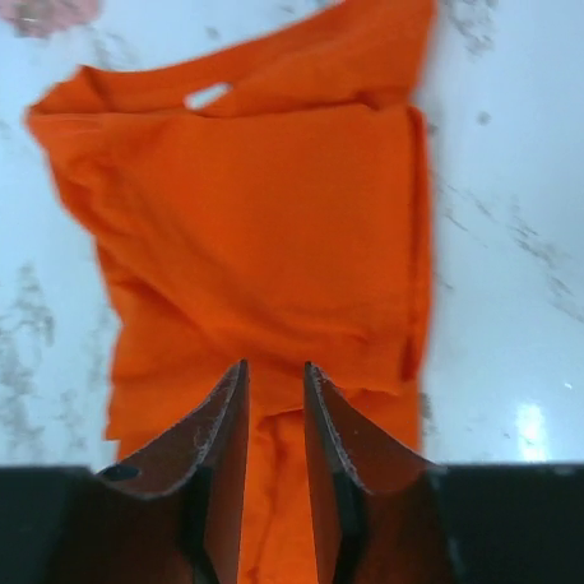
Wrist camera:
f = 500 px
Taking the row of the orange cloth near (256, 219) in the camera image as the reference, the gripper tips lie below it.
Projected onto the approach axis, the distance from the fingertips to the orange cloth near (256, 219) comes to 139 mm.
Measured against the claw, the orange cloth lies left.
